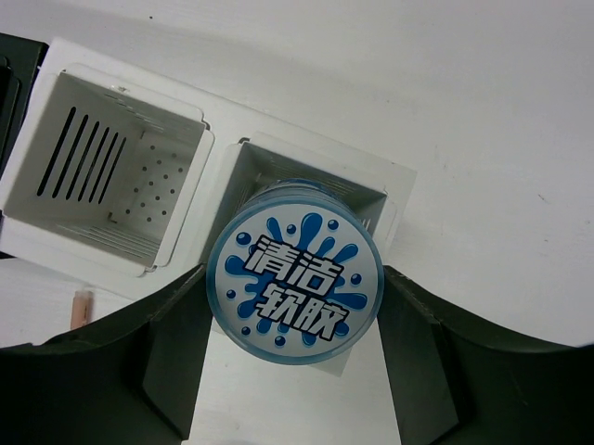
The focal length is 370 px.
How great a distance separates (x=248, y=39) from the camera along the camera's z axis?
30.3 cm

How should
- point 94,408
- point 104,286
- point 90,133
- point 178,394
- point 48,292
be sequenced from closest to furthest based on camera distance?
point 94,408, point 178,394, point 104,286, point 90,133, point 48,292

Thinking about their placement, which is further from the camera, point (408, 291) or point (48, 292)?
point (48, 292)

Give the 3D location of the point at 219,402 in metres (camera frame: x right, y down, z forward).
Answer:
(-0.061, 0.149, 0.297)

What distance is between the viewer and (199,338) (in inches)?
4.83

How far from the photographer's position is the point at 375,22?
0.307 metres

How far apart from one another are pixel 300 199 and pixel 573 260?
30.6 centimetres

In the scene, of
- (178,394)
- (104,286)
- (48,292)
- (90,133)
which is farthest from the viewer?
(48,292)

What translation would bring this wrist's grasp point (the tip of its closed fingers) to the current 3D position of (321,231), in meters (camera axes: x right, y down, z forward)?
(0.009, -0.017, -0.027)

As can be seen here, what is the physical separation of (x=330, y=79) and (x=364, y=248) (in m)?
0.221

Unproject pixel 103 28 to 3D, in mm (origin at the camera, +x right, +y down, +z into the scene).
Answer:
(-158, -160, 299)

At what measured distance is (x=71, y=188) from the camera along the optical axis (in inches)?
8.24

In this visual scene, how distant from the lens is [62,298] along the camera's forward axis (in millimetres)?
294

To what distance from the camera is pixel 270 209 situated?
0.121 m

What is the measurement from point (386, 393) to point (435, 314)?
24.8 cm

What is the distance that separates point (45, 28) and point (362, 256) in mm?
333

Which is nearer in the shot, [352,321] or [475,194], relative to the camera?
[352,321]

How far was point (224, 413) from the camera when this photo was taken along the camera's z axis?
0.297 meters

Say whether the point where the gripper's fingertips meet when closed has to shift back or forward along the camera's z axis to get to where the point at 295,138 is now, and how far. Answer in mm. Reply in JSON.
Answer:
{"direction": "forward", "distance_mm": 25}

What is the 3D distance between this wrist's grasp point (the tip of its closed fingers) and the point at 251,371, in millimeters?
184

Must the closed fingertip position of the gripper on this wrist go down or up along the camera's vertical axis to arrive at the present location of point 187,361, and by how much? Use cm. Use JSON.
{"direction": "down", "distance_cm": 2.1}

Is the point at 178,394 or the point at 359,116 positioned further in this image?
the point at 359,116

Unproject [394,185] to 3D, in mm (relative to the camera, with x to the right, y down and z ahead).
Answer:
(49, -17, 176)

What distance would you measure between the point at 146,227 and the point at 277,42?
0.608 feet

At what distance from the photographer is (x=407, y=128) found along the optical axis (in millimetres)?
306

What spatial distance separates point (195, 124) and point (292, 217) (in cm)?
8.6

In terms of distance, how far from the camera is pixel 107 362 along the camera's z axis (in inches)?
2.56
